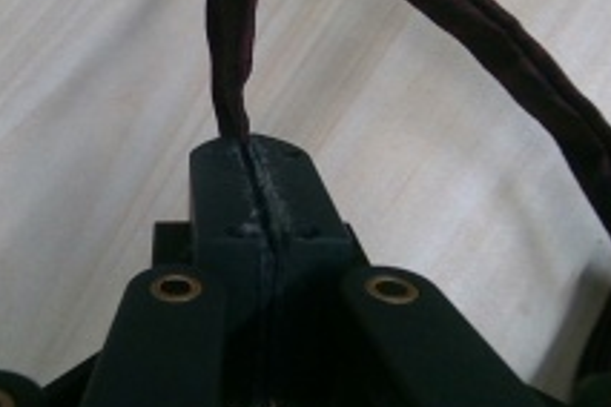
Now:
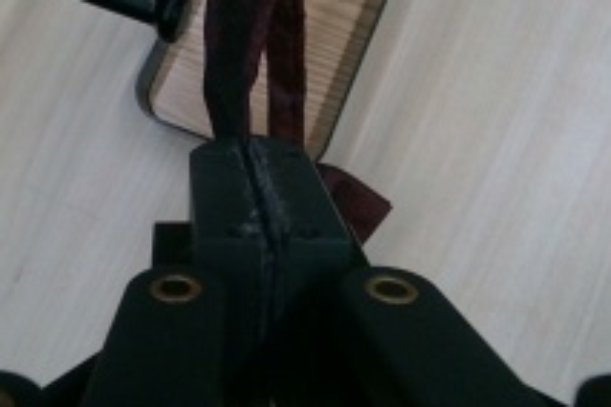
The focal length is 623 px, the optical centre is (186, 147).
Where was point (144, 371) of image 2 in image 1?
on the gripper
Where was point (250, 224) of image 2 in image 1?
on the gripper
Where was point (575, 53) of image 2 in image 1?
out of view
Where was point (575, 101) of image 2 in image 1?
out of view
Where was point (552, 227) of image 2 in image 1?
out of view
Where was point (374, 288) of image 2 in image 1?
on the gripper
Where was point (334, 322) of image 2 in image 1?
on the gripper
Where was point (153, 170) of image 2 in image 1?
out of view
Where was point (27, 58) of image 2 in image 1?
out of view
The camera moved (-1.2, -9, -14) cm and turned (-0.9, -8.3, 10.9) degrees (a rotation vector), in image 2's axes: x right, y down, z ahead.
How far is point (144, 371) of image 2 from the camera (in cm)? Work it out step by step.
Match in image 1: it moves with the camera, so can't triangulate
Depth: about 6.0 cm
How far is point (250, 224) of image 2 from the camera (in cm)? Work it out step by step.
Match in image 1: it moves with the camera, so can't triangulate
Depth: about 8.6 cm
